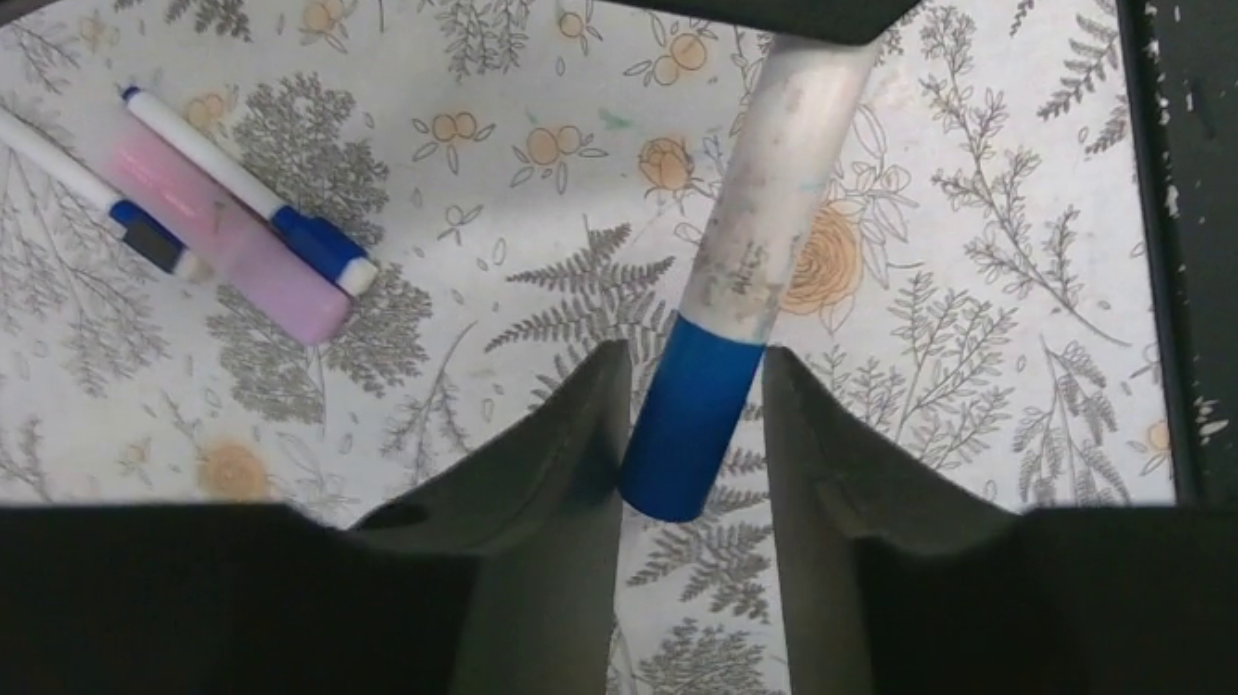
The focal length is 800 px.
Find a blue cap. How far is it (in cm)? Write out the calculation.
Position in the image: (694, 403)
Edges: (651, 516), (719, 338)
Size in the image = √((719 − 651)² + (516 − 338)²) = 191 px
Real size ≈ 3.0 cm
Depth = focal length × real size ÷ size in the image = 800 × 3.0 ÷ 191 = 12.6 cm
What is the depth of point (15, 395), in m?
0.316
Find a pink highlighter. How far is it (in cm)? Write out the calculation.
Position in the image: (160, 180)
Edges: (119, 145), (336, 330)
Size in the image = √((336 − 119)² + (330 − 145)²) = 285 px
Real size ≈ 10.4 cm
Depth = focal length × real size ÷ size in the image = 800 × 10.4 ÷ 285 = 29.2 cm
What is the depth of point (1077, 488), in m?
0.277
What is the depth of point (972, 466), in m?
0.280
